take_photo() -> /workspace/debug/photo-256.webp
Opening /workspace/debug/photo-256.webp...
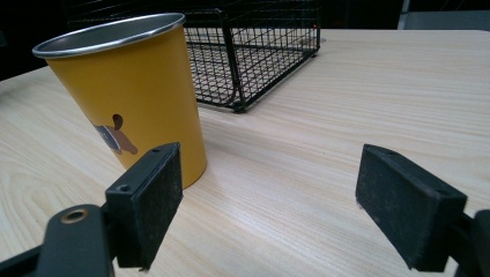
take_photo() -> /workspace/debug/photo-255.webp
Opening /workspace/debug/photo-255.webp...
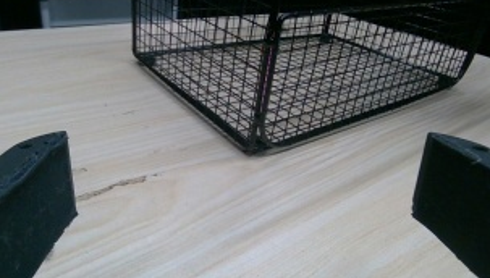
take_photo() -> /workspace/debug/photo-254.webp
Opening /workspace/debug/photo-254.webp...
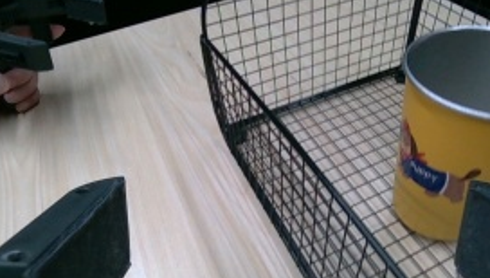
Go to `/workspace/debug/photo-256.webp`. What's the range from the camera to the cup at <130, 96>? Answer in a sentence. The z-distance from the camera to the cup at <130, 96> is 0.137 m.
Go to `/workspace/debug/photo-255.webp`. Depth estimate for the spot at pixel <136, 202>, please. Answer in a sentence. The estimated depth of the spot at pixel <136, 202> from the camera is 0.191 m.
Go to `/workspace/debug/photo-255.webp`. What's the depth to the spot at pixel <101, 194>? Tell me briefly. The spot at pixel <101, 194> sits 0.192 m from the camera.
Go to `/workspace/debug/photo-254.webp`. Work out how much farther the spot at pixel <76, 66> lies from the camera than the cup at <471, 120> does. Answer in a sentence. With the cup at <471, 120> set to zero depth, the spot at pixel <76, 66> sits at 0.308 m.
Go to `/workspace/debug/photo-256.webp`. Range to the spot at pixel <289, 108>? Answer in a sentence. The spot at pixel <289, 108> is at a depth of 0.267 m.
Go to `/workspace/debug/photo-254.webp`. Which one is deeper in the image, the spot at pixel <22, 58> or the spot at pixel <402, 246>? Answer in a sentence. Out of the spot at pixel <402, 246> and the spot at pixel <22, 58>, the one further from the camera is the spot at pixel <22, 58>.
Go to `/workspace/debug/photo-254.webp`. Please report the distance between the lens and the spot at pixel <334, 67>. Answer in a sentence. The picture puts the spot at pixel <334, 67> at a depth of 0.417 m.
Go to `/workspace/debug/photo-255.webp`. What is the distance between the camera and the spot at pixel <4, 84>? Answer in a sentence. The spot at pixel <4, 84> has a depth from the camera of 0.281 m.
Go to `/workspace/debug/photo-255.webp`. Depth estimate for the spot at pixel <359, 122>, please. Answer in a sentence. The camera is separated from the spot at pixel <359, 122> by 0.319 m.
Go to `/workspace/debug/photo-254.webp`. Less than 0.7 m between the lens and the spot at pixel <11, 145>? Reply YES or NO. YES
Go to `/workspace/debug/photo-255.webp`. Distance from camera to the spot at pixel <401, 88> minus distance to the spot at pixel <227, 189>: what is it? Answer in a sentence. The spot at pixel <401, 88> is farther from the camera than the spot at pixel <227, 189> by 0.193 m.
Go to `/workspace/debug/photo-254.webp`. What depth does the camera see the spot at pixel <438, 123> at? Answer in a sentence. The spot at pixel <438, 123> has a depth from the camera of 0.188 m.
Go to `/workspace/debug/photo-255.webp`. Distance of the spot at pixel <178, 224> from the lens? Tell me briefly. The spot at pixel <178, 224> sits 0.183 m from the camera.
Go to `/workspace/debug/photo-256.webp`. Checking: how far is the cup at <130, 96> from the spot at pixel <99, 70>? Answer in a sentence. As the crow flies, the cup at <130, 96> to the spot at pixel <99, 70> is 0.019 m.
